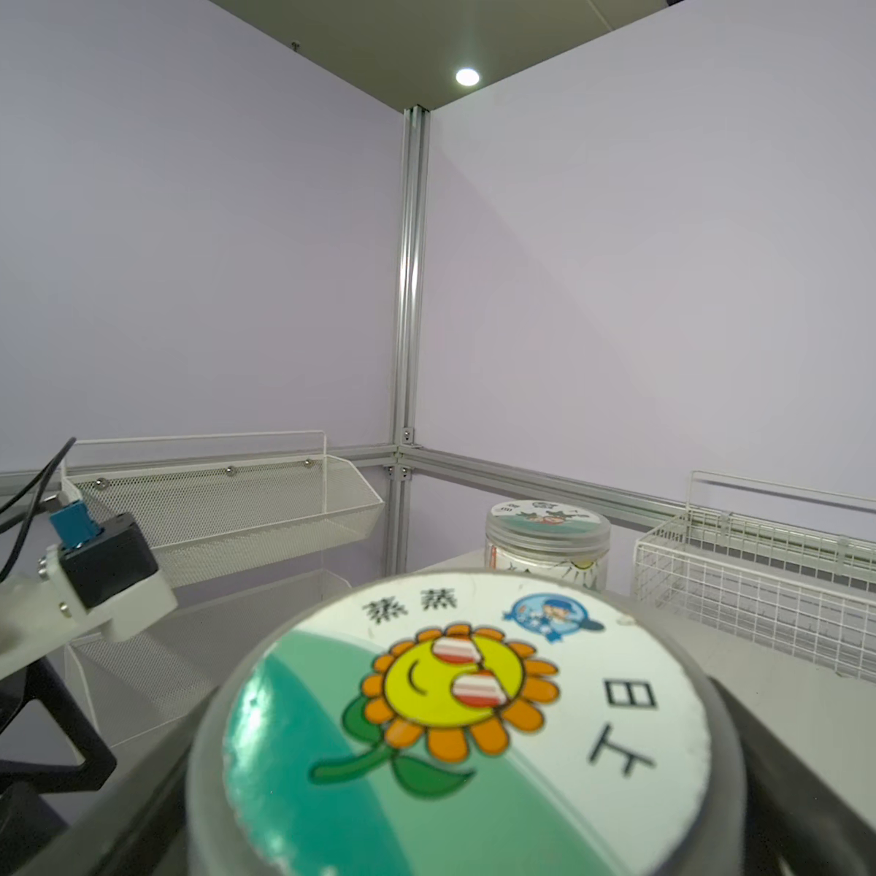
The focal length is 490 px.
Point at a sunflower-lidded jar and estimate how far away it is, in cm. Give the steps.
Position in the image: (549, 539)
Edge pixels: (485, 527), (607, 554)
Apparent span = sqrt((607 - 485)**2 + (554 - 527)**2) = 125 px
Physical span ~ 8.0 cm
Distance from the camera = focal length * physical span / apparent span = 490 * 8.0 / 125 = 31.4 cm
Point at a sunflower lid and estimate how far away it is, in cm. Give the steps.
Position in the image: (466, 725)
Edge pixels: (224, 724), (708, 724)
Apparent span = 708 - 224 = 484 px
Physical span ~ 6.7 cm
Distance from the camera = focal length * physical span / apparent span = 490 * 6.7 / 484 = 6.8 cm
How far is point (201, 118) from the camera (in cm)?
60.9
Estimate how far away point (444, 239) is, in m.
0.82
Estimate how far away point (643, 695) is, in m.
0.07
